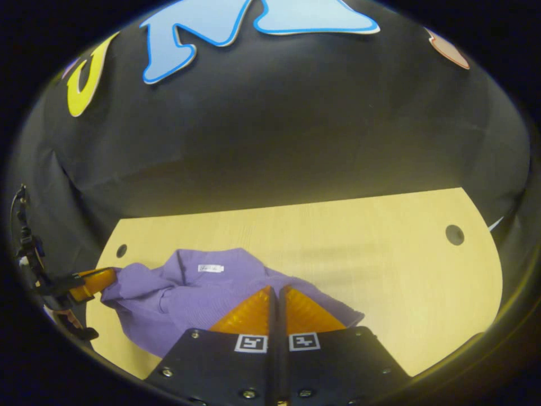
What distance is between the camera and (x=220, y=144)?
0.290m

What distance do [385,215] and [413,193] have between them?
126 mm

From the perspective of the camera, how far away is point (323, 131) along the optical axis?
0.838ft

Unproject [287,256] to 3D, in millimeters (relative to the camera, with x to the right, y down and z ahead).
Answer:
(30, 108, 306)

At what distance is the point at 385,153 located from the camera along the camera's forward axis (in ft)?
0.890

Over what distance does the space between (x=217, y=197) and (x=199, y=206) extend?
7.1 centimetres

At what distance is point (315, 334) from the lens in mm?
64

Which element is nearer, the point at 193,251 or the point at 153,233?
the point at 193,251

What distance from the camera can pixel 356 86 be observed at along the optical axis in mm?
184

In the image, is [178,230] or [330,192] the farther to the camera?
[178,230]

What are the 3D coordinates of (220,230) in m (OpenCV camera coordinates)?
(-0.113, 0.070, 0.390)

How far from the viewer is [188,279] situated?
0.294 m

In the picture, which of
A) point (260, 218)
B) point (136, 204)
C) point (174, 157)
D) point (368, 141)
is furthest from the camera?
point (136, 204)

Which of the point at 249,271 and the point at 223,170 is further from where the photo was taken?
the point at 223,170

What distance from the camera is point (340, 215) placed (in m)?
0.350

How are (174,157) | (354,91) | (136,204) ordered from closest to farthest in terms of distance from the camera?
(354,91), (174,157), (136,204)

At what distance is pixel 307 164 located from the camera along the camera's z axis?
31.3 centimetres

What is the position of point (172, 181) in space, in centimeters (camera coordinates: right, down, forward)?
(-22.8, -5.7, 37.5)

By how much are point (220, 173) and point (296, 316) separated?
1.044ft

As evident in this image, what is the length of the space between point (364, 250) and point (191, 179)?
37.9 centimetres

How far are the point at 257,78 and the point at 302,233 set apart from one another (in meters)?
0.309

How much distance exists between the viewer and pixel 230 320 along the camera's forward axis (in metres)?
0.085

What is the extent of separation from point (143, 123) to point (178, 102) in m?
0.102
